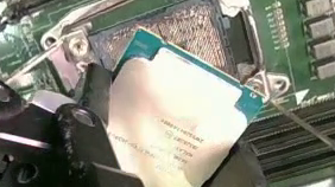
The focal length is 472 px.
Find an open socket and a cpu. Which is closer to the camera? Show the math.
Open socket: at (187, 30), depth ≈ 21.1 cm
Cpu: at (176, 134), depth ≈ 14.5 cm
Compare the depths: 14.5 < 21.1
Closer: cpu
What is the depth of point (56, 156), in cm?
10.5
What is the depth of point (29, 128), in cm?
10.8
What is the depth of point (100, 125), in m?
0.114
